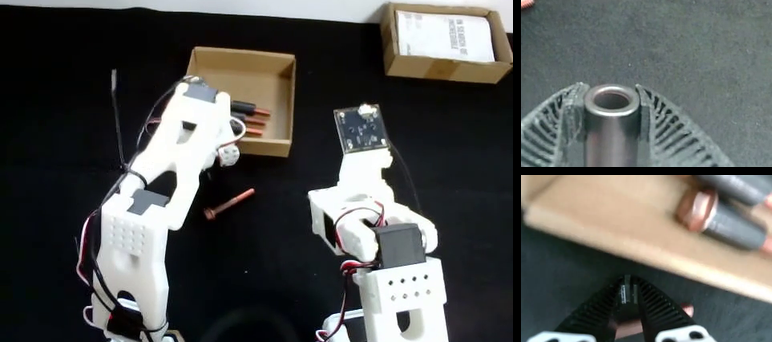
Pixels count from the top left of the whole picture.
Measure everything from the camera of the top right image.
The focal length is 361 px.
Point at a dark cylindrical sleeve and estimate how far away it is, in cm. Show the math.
Position in the image: (610, 144)
Opposite edges: (584, 143), (637, 143)
Apparent size = 637 - 584 = 53 px
Actual size: about 1.8 cm
Distance from the camera = focal length * actual size / apparent size = 361 * 1.8 / 53 = 12.3 cm
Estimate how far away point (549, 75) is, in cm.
24.6
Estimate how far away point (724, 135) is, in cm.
24.0
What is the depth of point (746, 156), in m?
0.24
